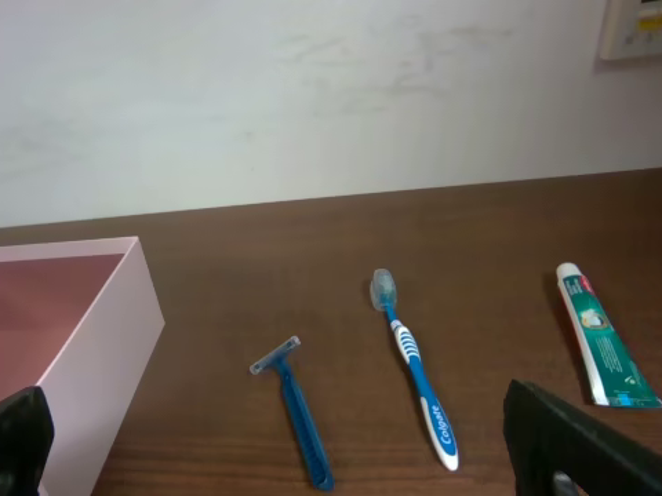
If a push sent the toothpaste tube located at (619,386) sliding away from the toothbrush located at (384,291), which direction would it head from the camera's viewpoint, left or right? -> right
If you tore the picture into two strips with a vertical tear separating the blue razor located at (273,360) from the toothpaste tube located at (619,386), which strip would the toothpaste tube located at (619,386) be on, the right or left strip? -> right
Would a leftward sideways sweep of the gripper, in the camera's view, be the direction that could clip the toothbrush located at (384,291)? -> no
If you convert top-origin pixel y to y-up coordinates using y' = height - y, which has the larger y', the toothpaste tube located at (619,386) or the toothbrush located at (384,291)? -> the toothbrush
